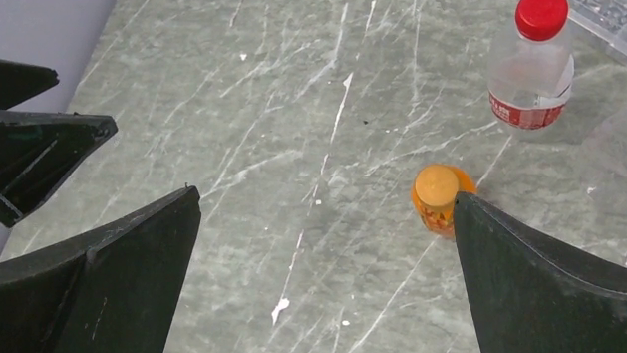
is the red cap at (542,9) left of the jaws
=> nope
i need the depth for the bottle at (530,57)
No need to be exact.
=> ~32 cm
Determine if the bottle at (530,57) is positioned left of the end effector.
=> nope
